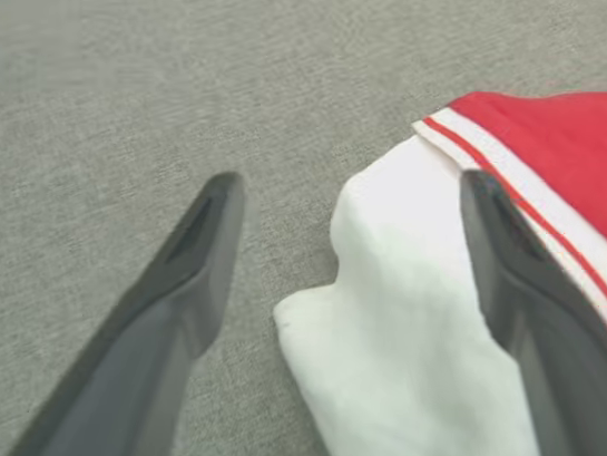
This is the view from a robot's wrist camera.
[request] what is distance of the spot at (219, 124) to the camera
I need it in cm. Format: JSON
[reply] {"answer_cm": 21.1}
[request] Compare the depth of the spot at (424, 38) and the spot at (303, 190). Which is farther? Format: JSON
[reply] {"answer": "spot at (424, 38)"}
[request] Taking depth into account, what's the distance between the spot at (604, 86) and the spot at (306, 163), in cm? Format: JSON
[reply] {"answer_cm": 13.5}
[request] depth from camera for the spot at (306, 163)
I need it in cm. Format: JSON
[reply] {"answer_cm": 20.2}
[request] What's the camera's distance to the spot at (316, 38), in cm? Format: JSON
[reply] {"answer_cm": 23.7}
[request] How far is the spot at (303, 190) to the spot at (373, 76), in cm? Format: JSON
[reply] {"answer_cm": 6.5}
